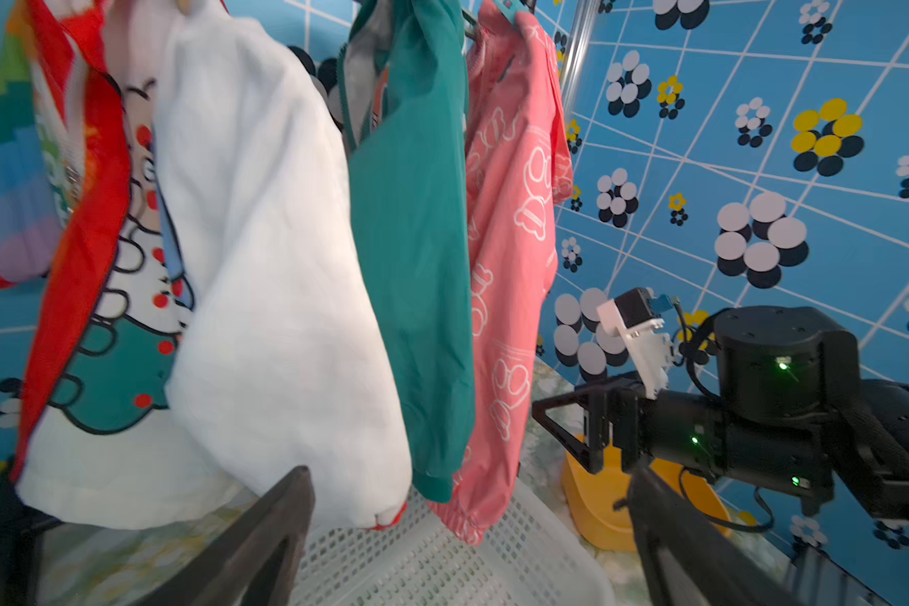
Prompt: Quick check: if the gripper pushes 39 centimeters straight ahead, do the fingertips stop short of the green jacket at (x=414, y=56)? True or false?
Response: False.

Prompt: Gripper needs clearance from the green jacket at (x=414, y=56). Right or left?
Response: Right.

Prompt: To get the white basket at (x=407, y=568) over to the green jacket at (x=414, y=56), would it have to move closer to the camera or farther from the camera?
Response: Closer.

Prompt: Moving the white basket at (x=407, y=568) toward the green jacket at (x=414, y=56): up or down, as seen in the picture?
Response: Up.

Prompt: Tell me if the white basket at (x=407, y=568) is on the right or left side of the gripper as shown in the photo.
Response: Left.

